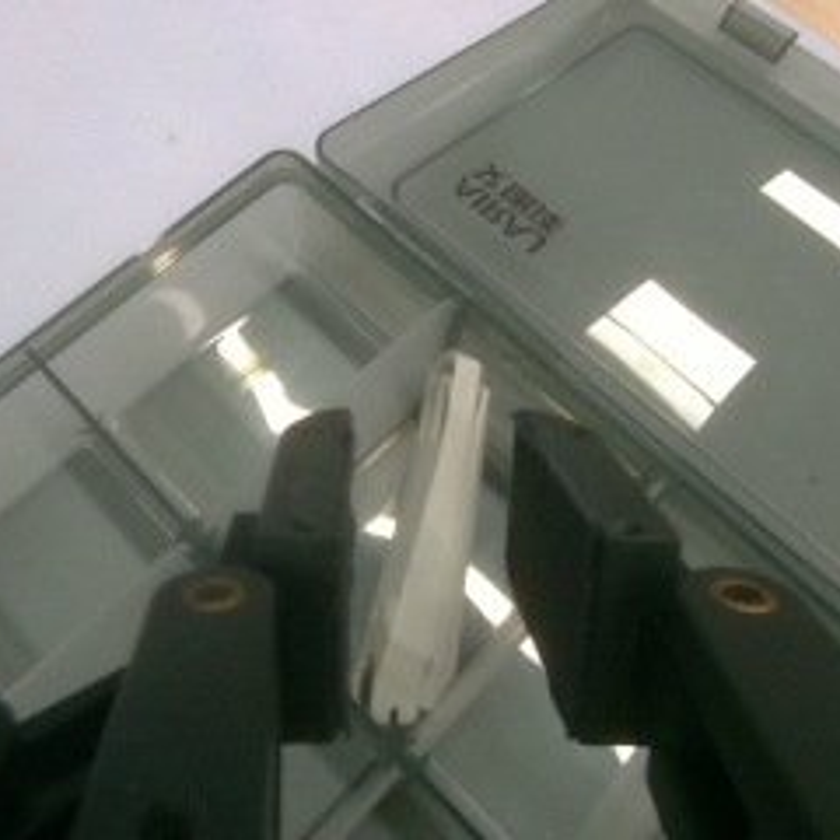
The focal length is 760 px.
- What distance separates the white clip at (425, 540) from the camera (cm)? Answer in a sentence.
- In camera coordinates, the white clip at (425, 540) has a depth of 14.1 cm.
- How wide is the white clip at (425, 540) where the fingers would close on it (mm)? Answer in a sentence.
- Side to side, the width of the white clip at (425, 540) is about 15 mm.
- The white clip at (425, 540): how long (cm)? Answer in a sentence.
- In the real world, the longest dimension of the white clip at (425, 540) is about 6.9 cm.
